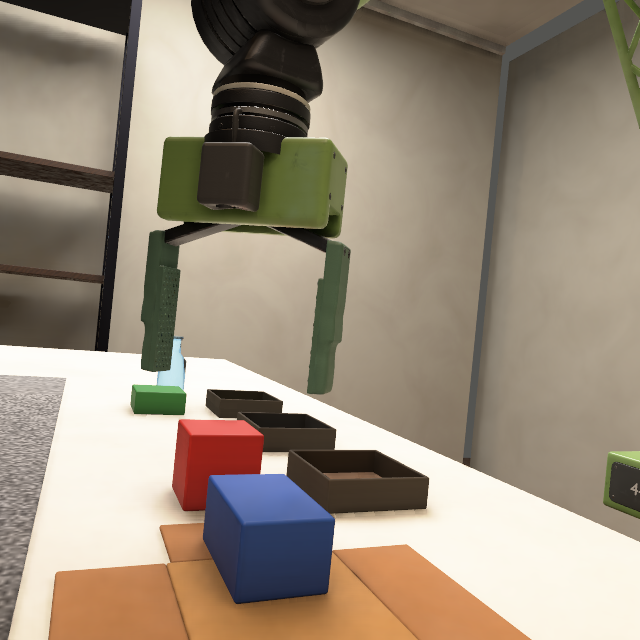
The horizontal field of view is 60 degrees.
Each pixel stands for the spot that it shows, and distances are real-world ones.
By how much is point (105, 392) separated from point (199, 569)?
24.53 inches

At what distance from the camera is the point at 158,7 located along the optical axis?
272.1 centimetres

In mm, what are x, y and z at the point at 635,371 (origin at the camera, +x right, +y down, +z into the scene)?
(1534, 250, 2698)

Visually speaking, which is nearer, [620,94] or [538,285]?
[620,94]

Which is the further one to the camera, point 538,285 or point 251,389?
point 538,285

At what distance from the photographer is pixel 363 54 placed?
10.376 ft

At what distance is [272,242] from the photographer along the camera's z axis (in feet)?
9.818

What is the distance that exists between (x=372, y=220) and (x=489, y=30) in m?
1.361

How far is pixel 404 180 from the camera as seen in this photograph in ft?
10.819

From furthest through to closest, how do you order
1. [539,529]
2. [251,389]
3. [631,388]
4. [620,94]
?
[620,94], [631,388], [251,389], [539,529]

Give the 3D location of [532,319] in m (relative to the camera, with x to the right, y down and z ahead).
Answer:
(1.281, -0.003, 3.346)

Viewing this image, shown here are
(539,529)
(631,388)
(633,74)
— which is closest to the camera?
(539,529)

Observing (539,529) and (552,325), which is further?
(552,325)

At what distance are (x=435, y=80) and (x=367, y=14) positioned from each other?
0.553 metres

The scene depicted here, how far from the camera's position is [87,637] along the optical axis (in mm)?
230

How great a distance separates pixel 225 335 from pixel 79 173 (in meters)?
1.069

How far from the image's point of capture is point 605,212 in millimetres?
2939

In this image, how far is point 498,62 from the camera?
3.535 metres

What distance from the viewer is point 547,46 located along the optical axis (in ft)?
11.282

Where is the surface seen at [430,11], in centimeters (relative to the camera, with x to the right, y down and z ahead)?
(63.5, -177.2, 318.8)

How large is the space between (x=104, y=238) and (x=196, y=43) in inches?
43.01

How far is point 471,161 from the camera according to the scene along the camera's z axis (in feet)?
11.421

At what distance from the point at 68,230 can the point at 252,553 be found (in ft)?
8.704
